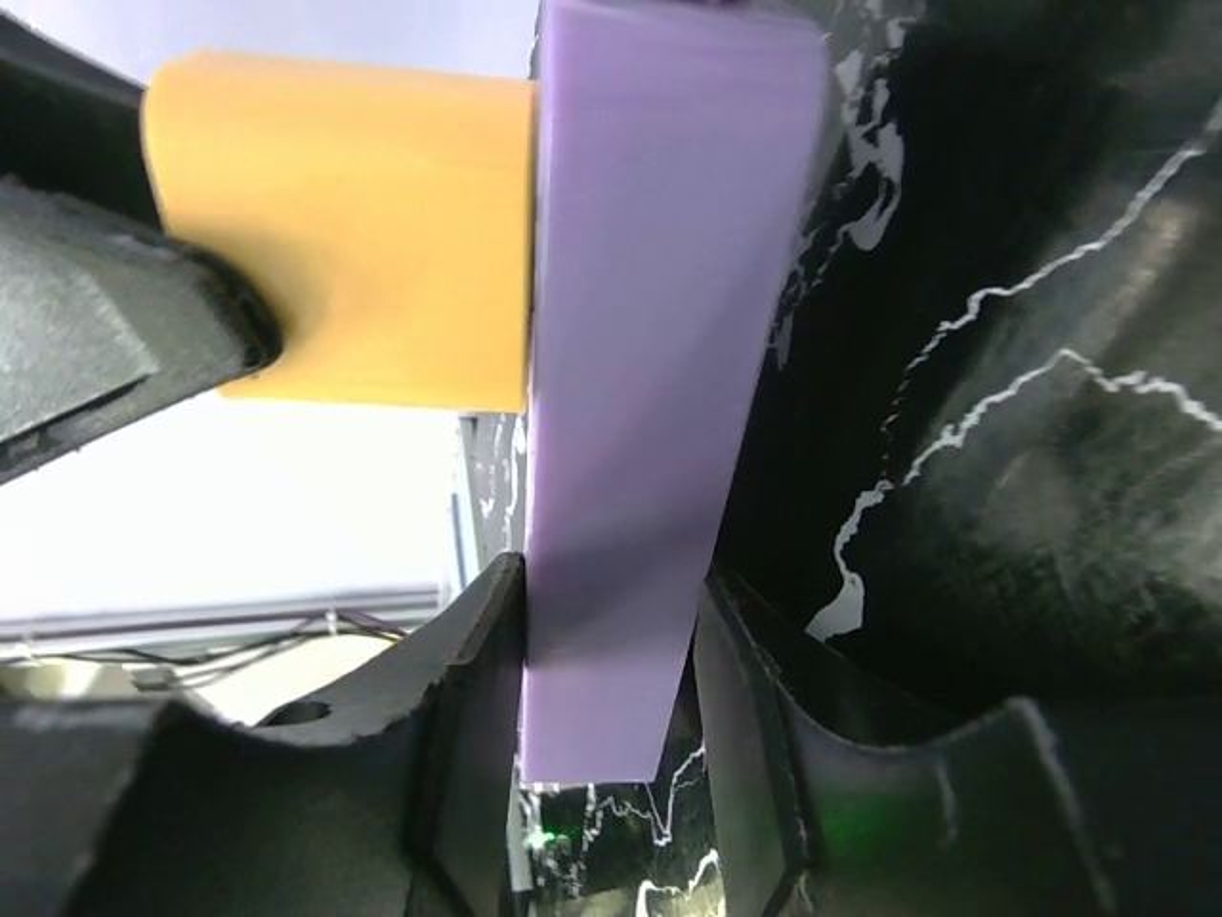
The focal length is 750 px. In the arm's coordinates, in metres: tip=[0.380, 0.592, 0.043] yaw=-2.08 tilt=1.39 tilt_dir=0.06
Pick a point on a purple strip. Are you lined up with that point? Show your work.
Purple strip: at (650, 383)
Spot straight below the gripper: (725, 562)
Gap right in the picture ~ 0.050 m (measured parallel to the ground, though from here the point appears left of the landing spot)
Gap up in the picture ~ 0.026 m
Picture right, in the arm's axes = (cos(yaw), sin(yaw)) = (cos(-2.08), sin(-2.08)) = (-0.487, -0.873)
Picture up, in the arm's axes = (-sin(yaw), cos(yaw)) = (0.873, -0.487)
Move = gap right * picture right + gap up * picture up = 0.050 * (-0.487, -0.873) + 0.026 * (0.873, -0.487) = (-0.002, -0.056) m
New position = tip + move = (0.380, 0.592) + (-0.002, -0.056) = (0.378, 0.536) m
Distance to move = sqrt((-0.002)**2 + (-0.056)**2) = 0.056 m
Lined up (within 0.02 m)? 0.056 >= 0.02, so no
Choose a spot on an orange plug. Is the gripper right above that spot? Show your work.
Orange plug: at (344, 230)
Spot straight below the gripper: (725, 562)
Gap right in the picture ~ 0.056 m (measured parallel to the ground, though from here the point appears left of the landing spot)
Gap up in the picture ~ 0.039 m
Picture right, in the arm's axes = (cos(yaw), sin(yaw)) = (cos(-2.08), sin(-2.08)) = (-0.487, -0.873)
Picture up, in the arm's axes = (-sin(yaw), cos(yaw)) = (0.873, -0.487)
Move = gap right * picture right + gap up * picture up = 0.056 * (-0.487, -0.873) + 0.039 * (0.873, -0.487) = (0.007, -0.068) m
New position = tip + move = (0.380, 0.592) + (0.007, -0.068) = (0.387, 0.524) m
Distance to move = sqrt(0.007**2 + (-0.068)**2) = 0.068 m
Lined up (within 0.02 m)? 0.068 >= 0.02, so no
